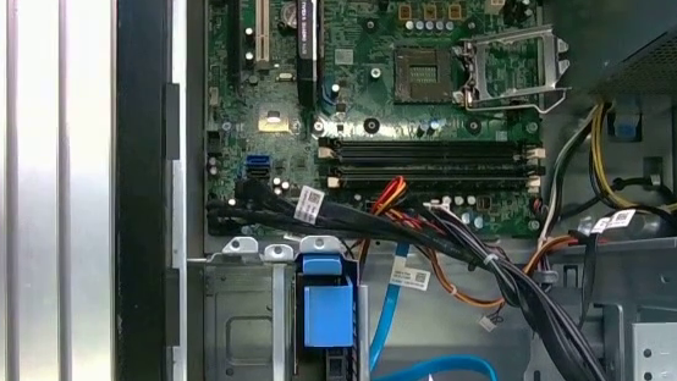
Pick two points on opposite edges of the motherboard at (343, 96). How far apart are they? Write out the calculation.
Physical size ≈ 23.7 cm
Opposite edges: (206, 94), (537, 99)
Apparent size = √((537 - 206)² + (99 - 94)²) = 331 px
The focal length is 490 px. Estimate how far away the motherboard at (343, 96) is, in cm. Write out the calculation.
Depth = focal length × physical size / apparent size = 490 × 23.7 / 331 = 35.1 cm
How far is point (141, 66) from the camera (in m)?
0.193
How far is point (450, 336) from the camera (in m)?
0.368
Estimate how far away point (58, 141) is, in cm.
36.7
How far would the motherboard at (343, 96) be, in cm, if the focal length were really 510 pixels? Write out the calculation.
Depth = focal length × physical size / apparent size = 510 × 23.7 / 331 = 36.5 cm
